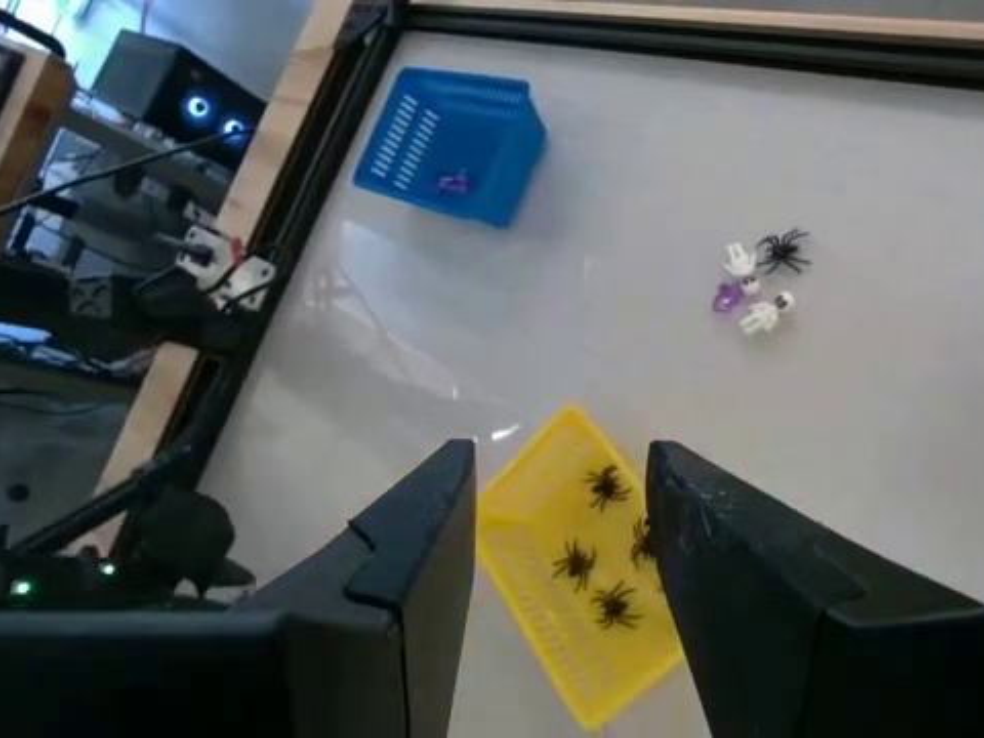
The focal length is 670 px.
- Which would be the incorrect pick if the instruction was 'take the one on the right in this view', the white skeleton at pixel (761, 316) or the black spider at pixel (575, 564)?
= the black spider
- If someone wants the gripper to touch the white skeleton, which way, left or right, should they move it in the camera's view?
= right
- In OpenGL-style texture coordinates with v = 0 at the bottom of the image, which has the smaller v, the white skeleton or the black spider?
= the black spider
